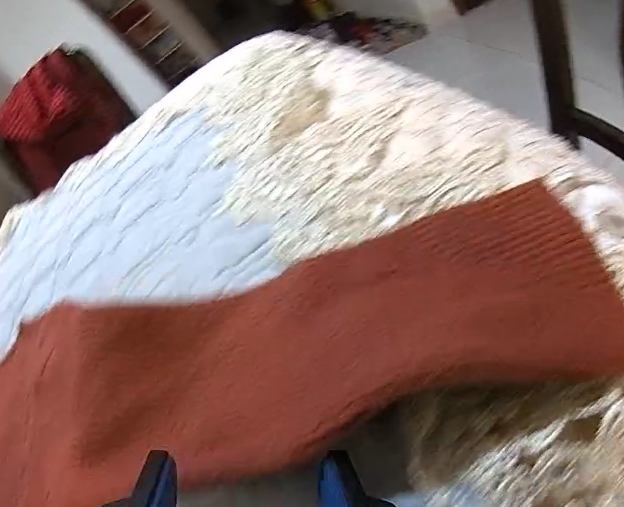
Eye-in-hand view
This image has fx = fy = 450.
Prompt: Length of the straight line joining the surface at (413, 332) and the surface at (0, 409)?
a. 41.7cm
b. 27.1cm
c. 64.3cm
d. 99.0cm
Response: b. 27.1cm

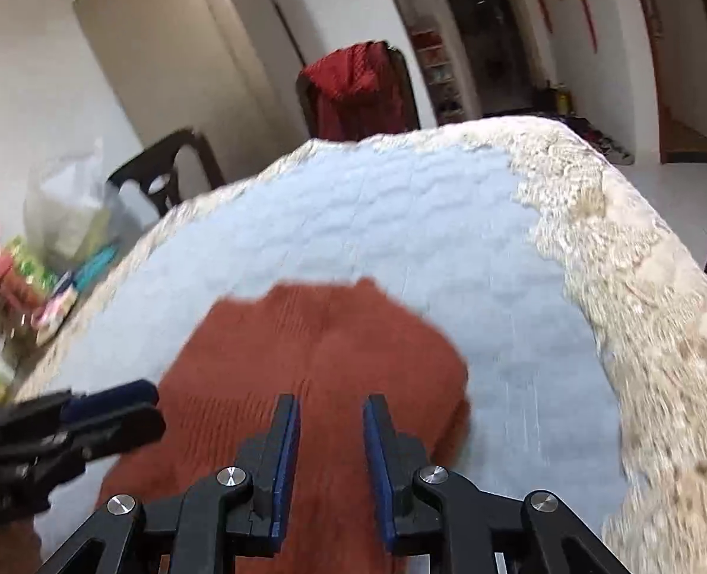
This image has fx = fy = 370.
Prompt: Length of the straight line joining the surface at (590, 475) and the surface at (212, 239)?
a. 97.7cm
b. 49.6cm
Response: b. 49.6cm

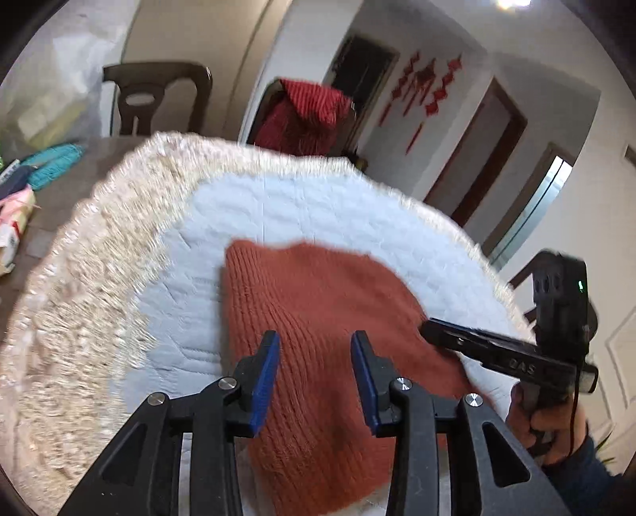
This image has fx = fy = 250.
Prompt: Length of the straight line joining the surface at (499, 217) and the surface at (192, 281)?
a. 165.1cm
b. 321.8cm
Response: b. 321.8cm

